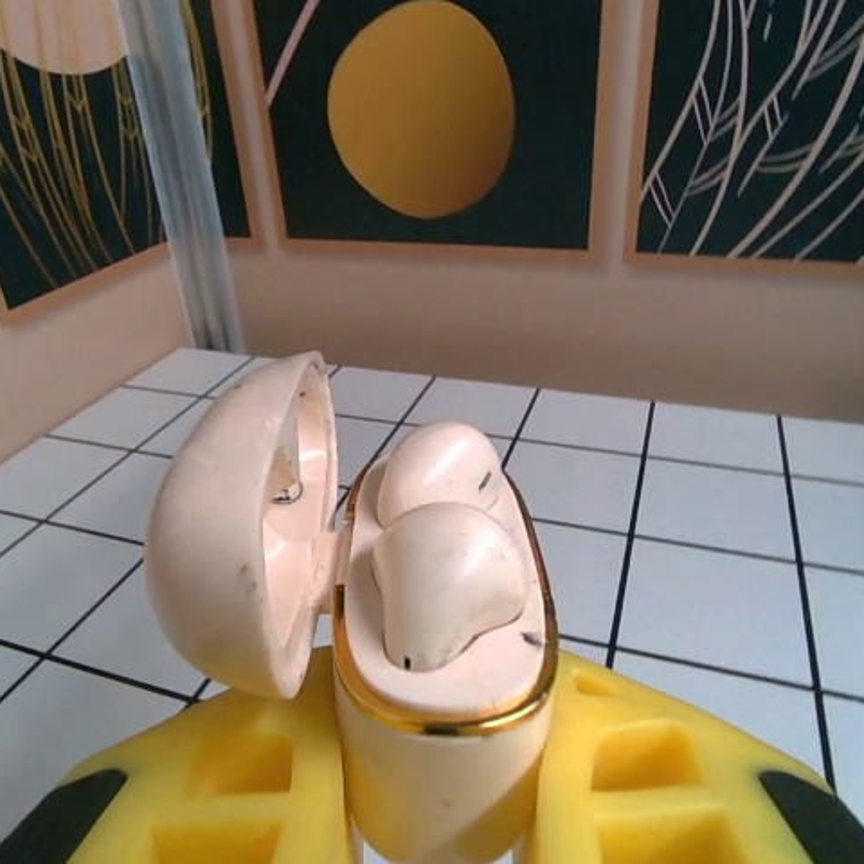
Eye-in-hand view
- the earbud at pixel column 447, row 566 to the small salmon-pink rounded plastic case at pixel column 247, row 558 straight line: 18 millimeters
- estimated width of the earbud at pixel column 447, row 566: 14 millimeters
